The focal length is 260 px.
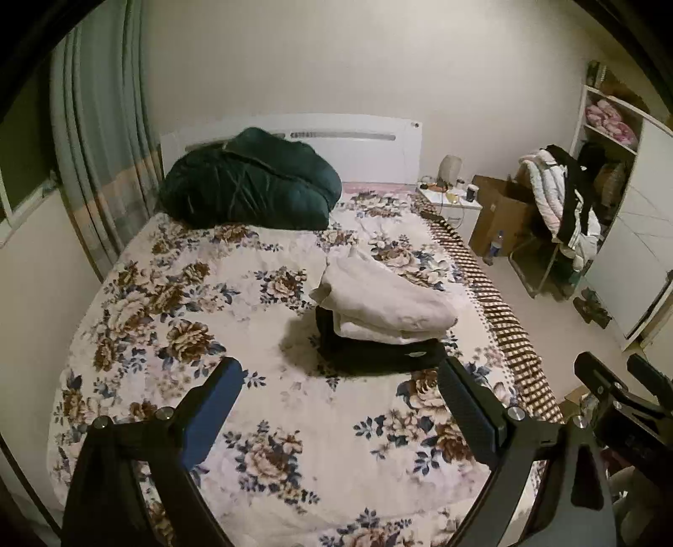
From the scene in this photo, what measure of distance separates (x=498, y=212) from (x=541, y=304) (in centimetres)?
79.5

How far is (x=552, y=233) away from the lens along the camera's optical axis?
4.171 ft

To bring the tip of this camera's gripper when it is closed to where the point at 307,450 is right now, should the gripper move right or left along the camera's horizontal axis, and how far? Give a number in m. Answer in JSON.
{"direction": "left", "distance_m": 0.068}

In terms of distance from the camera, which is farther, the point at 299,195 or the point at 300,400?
the point at 299,195

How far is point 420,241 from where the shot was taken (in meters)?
1.120

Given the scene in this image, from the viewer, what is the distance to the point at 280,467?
45.5cm

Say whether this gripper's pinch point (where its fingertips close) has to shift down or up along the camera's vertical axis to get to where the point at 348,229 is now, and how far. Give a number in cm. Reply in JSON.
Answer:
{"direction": "up", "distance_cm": 28.5}

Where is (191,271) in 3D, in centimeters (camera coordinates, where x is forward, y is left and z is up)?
(86.6, 55.3, 5.6)

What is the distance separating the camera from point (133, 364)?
0.568m

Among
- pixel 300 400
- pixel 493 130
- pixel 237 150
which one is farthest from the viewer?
pixel 493 130

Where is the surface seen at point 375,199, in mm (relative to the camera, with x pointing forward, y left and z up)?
(1400, -218, 493)

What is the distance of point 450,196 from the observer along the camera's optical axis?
1603 millimetres

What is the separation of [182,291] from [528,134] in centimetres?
264.2

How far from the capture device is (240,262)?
917mm

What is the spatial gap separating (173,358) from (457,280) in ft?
3.351

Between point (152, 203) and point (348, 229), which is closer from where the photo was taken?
point (348, 229)

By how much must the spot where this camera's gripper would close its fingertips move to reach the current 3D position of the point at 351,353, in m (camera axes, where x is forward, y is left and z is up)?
(0.446, -0.033, -0.119)

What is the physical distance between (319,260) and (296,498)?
2.574ft

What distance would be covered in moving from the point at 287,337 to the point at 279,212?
594mm

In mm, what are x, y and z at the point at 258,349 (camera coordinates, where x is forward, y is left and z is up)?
(674, 217, -175)

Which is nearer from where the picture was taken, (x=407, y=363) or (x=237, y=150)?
(x=407, y=363)

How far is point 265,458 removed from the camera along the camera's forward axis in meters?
0.468

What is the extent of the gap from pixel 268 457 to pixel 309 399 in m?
0.179

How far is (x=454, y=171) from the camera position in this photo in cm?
165.8

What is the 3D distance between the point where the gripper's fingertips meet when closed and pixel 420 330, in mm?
461

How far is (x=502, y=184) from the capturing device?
181.8 centimetres

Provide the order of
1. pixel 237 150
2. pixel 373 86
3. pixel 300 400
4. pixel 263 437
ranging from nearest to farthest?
pixel 263 437 → pixel 300 400 → pixel 237 150 → pixel 373 86
